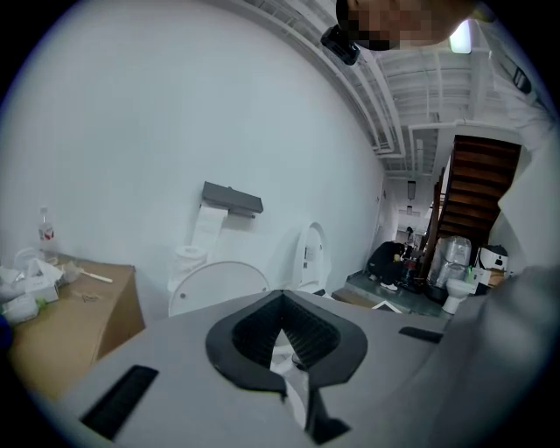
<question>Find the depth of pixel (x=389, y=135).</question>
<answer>143.7 cm</answer>
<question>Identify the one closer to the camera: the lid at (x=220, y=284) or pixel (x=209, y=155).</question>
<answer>The lid at (x=220, y=284)</answer>
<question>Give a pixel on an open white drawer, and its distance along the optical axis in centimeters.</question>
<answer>Open white drawer not found</answer>
